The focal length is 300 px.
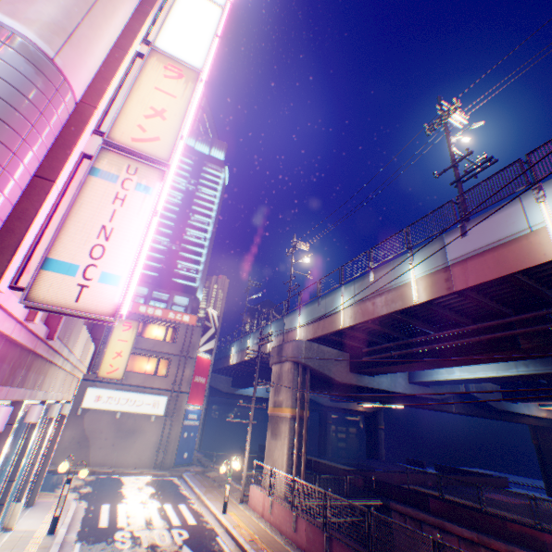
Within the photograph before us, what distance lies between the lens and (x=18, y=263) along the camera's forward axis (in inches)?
162

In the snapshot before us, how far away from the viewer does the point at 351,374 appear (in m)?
20.4

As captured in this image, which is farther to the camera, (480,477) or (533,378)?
(480,477)

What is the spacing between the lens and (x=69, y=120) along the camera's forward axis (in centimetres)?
496

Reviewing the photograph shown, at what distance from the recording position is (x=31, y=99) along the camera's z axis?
13.7 ft

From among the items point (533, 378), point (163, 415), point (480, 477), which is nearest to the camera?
point (533, 378)

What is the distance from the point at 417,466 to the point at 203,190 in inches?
2556

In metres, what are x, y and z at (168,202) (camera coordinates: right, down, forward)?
(-23.15, -15.84, 63.14)

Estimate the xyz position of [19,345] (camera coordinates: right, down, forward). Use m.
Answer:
(-5.27, 1.43, 6.13)

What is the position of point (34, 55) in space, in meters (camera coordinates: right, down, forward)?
(-3.54, -3.25, 4.28)

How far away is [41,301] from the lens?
182 inches

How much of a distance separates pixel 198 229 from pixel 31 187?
2434 inches

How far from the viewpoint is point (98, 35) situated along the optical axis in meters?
5.34

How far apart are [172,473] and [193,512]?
350 inches

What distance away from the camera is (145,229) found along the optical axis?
5.76m

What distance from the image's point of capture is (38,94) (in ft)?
14.0

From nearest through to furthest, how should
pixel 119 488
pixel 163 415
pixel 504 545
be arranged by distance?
pixel 504 545, pixel 119 488, pixel 163 415

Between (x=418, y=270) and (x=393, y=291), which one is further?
(x=393, y=291)

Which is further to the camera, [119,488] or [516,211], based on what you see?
[119,488]

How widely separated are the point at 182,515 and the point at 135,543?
12.7 ft

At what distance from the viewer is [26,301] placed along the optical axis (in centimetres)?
453

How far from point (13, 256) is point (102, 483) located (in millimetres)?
21094

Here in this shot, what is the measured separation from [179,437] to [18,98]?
89.6 feet
